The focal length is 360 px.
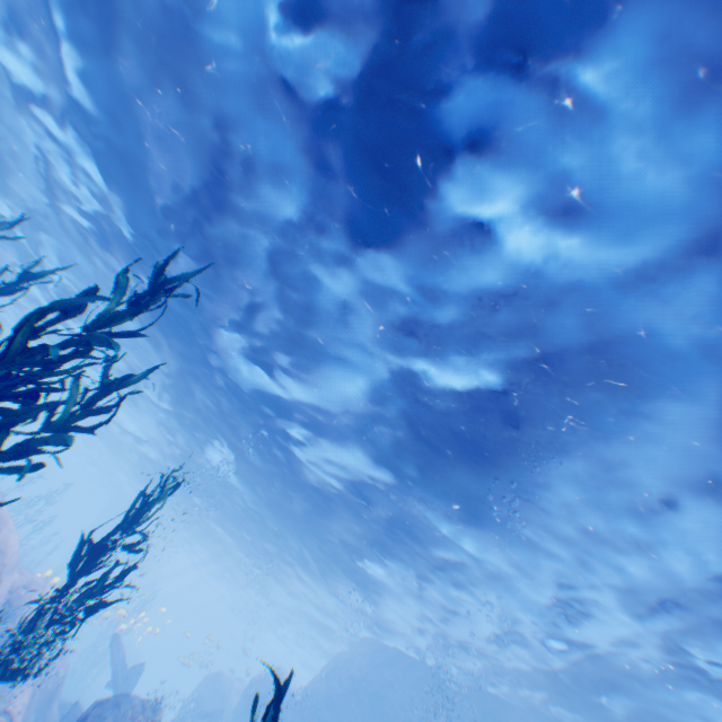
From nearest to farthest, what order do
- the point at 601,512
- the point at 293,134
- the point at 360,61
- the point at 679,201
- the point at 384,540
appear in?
the point at 679,201 → the point at 360,61 → the point at 293,134 → the point at 601,512 → the point at 384,540

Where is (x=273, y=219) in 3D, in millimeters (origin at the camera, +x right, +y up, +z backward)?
(-2183, 3536, -9016)

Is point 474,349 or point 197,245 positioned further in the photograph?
point 197,245

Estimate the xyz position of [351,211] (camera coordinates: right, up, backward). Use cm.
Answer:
(-21, 322, -777)

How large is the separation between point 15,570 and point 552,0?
21306 mm

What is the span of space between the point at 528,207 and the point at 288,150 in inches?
200

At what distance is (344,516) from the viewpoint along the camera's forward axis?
53.5ft

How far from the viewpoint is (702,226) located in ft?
16.5

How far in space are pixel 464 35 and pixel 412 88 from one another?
38.9 inches

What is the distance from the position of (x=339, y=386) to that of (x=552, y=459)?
611cm

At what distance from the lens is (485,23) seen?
5.06 m

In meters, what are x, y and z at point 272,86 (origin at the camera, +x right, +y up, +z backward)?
(-1.76, 5.45, -7.16)

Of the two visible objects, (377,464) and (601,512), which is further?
(377,464)

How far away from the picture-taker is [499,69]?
525cm

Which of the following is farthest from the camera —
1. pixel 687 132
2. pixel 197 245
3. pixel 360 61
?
pixel 197 245

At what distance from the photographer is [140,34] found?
8102 millimetres

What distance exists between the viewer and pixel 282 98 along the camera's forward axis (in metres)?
7.20

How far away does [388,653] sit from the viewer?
74.3ft

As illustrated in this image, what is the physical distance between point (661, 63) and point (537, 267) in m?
2.88

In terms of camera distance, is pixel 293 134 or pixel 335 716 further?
pixel 335 716

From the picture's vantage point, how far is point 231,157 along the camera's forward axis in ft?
28.3

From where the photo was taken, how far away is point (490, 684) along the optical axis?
18.2 metres

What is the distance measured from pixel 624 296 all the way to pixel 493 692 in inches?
870
